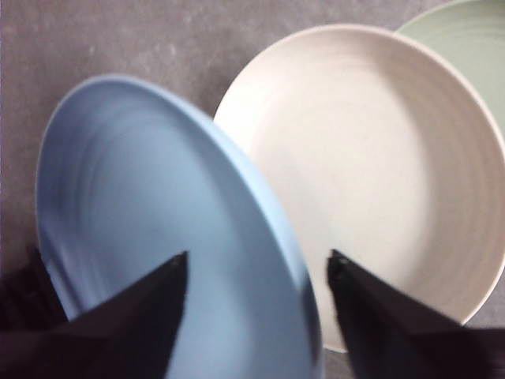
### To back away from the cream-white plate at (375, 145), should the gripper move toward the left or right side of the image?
left

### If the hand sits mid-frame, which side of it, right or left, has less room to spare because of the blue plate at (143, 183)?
left

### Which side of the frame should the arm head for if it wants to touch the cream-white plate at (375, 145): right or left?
right

